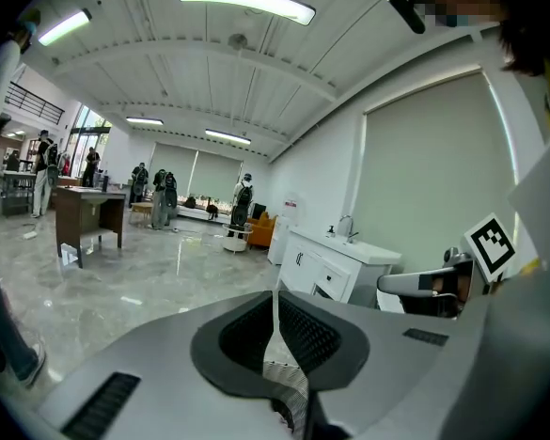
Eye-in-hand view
<question>What's the spatial distance between pixel x=377, y=203 and pixel x=204, y=115? (Unit: cm)</question>
<answer>391 centimetres</answer>
<question>What's the spatial distance between pixel x=237, y=281 and pixel x=374, y=231? (Unit: cm)</question>
<answer>163 centimetres</answer>
<question>What's the spatial distance between pixel x=222, y=164 and pixel x=319, y=148? (Unit: cm)</question>
<answer>356 centimetres</answer>
<question>I want to know how far pixel x=222, y=164 is from the camera. (Unit: cm)</question>
<answer>460 centimetres</answer>
<question>Of pixel x=377, y=203 and pixel x=204, y=115, which sits deeper in the scene?</question>
<answer>pixel x=204, y=115</answer>
<question>Verify: pixel x=266, y=235 has smaller depth from the camera than pixel x=374, y=231. Return a boolean.</question>
<answer>false</answer>
